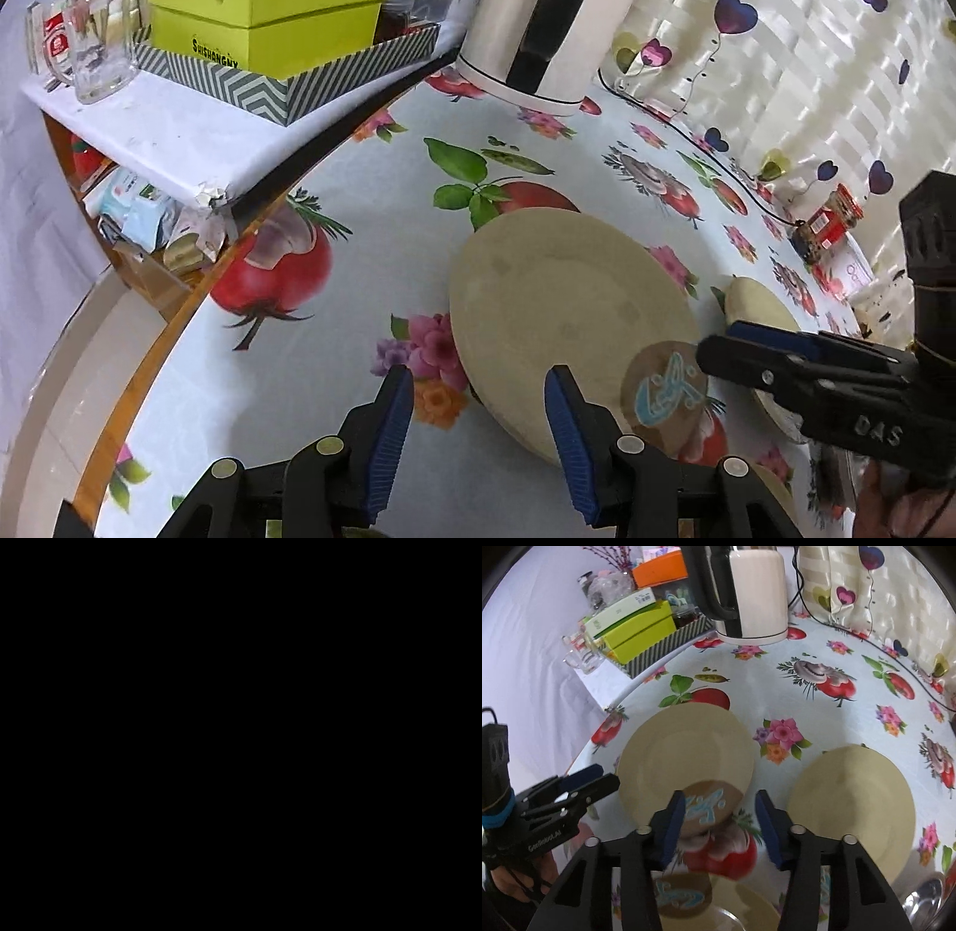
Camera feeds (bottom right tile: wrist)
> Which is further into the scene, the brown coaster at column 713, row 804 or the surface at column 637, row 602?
My answer is the surface at column 637, row 602.
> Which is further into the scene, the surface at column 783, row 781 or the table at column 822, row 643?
My answer is the table at column 822, row 643.
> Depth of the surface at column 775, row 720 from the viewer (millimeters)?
About 196 millimeters from the camera.
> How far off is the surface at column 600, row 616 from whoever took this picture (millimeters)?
Estimated at 223 millimeters.
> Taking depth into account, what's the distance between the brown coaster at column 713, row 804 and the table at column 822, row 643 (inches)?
I get 13.1 inches.
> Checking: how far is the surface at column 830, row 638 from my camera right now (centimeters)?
Around 27.0 centimeters.
